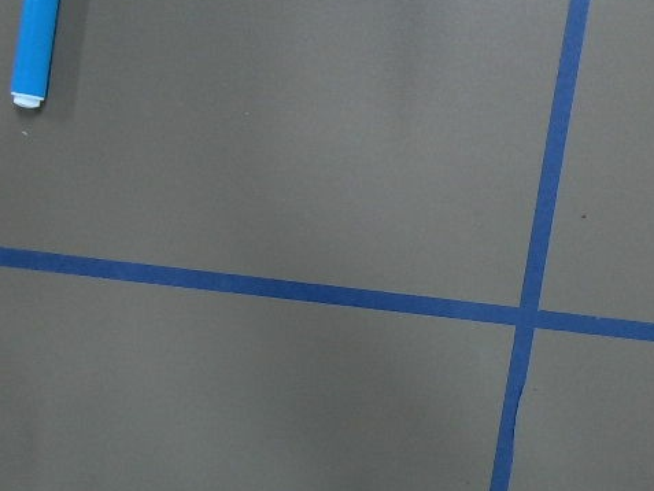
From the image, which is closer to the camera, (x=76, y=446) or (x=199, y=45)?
(x=199, y=45)

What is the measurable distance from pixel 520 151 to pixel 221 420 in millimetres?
212

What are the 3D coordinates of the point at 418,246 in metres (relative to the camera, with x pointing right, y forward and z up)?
(0.048, 0.328, 0.000)

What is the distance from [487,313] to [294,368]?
107 millimetres

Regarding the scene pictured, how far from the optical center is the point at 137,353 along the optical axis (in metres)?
0.343

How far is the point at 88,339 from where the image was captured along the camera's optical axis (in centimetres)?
34.3

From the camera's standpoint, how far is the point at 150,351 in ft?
1.124

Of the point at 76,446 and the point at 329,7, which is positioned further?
the point at 76,446

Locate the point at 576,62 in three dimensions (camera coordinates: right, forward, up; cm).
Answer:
(12.6, 31.1, 9.3)

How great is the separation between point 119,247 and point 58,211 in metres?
0.036

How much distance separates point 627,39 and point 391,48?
0.120m

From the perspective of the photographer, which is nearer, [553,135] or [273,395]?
[553,135]

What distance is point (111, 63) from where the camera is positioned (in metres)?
0.320

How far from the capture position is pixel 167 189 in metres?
0.329

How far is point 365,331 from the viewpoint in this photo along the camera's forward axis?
33.6 cm

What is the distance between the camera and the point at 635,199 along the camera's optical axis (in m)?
0.320

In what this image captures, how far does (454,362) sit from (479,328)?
23 mm

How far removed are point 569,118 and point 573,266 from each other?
0.253 ft

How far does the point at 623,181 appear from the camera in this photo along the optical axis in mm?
319

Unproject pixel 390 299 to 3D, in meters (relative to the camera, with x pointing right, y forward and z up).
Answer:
(0.033, 0.333, -0.028)

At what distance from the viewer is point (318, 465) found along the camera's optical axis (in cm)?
34.9
